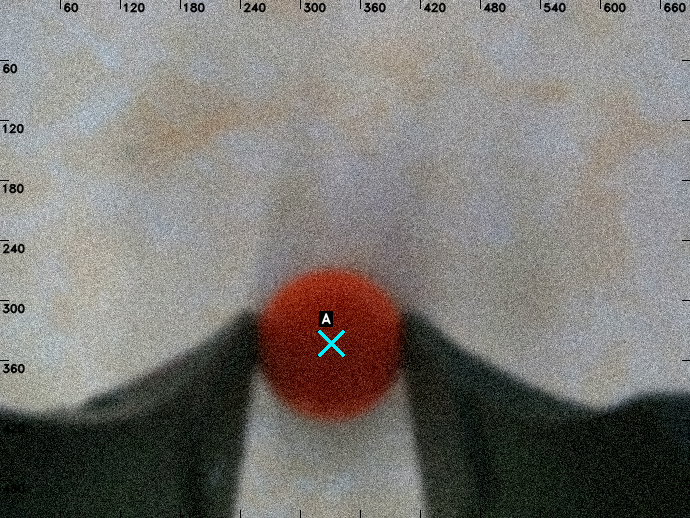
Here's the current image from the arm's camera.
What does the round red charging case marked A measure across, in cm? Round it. My estimate is 5 cm.
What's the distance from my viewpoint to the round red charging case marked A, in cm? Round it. It's about 13 cm away.
